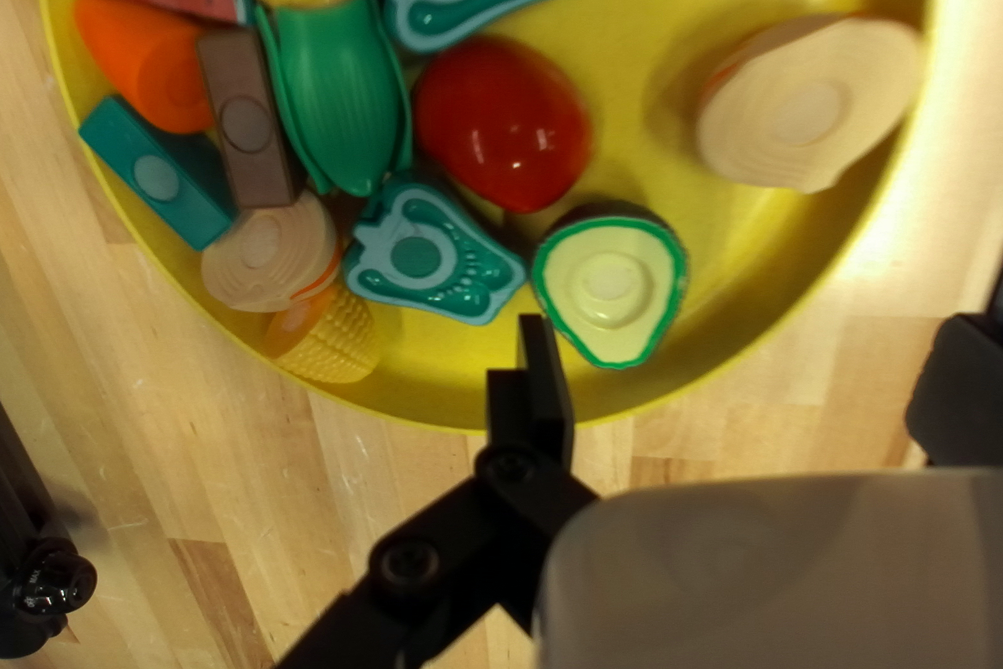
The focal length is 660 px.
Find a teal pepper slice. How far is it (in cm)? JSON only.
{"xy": [430, 259], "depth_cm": 21.8}
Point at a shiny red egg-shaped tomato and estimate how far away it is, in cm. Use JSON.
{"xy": [502, 120], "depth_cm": 18.9}
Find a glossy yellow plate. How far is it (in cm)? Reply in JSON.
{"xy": [756, 279], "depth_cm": 22.2}
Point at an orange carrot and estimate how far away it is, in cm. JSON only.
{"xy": [142, 61], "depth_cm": 18.9}
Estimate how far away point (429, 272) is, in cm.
22.1
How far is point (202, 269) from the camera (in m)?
0.228
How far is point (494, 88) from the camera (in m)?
0.187
